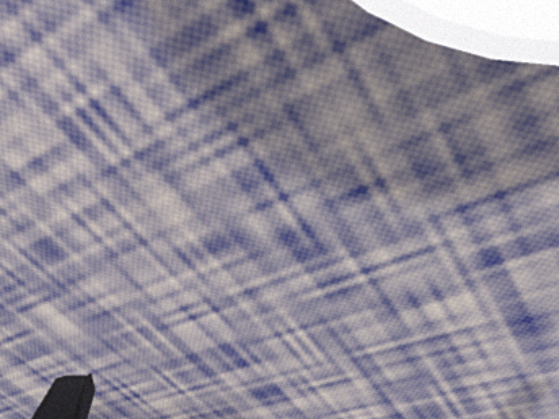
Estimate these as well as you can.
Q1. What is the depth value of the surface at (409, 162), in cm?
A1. 10.4 cm

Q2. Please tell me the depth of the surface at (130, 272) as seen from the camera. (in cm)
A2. 13.0 cm

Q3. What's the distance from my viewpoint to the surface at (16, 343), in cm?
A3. 15.4 cm

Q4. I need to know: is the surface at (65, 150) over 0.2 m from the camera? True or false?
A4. false

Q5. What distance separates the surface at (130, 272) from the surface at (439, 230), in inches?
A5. 2.8 in

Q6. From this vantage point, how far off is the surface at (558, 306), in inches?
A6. 4.8 in

